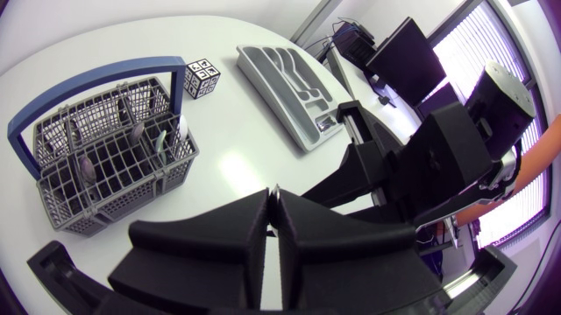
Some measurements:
Q1. Roughly how far is pixel (109, 80) from pixel (405, 64) in the actual scene?
[a] 141 centimetres
[b] 72 centimetres
A1. a

Q2. Roughly how far is pixel (326, 40) from pixel (419, 46) in the actual scene?
[a] 74 centimetres
[b] 218 centimetres
[c] 152 centimetres
[d] 106 centimetres
A2. a

Q3. Roughly how far is pixel (427, 251) from pixel (416, 173) in the actual scene?
[a] 128 centimetres
[b] 195 centimetres
A3. b

Q4. What depth does the camera see pixel (109, 80) at?
[a] 3 centimetres
[b] 6 centimetres
[c] 12 centimetres
A4. c

Q5. How much distance separates the camera from pixel (326, 40)?
[a] 289 centimetres
[b] 139 centimetres
[c] 600 centimetres
[d] 1248 centimetres
A5. b

